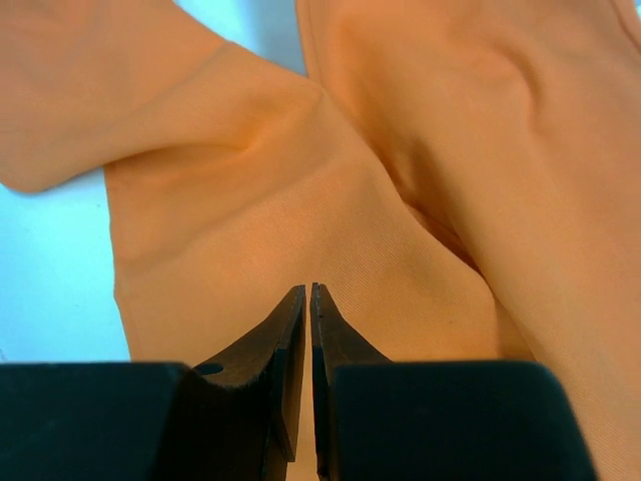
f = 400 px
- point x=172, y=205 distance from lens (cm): 27
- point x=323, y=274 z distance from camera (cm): 22
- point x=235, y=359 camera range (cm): 8
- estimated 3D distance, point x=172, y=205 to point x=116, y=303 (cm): 8
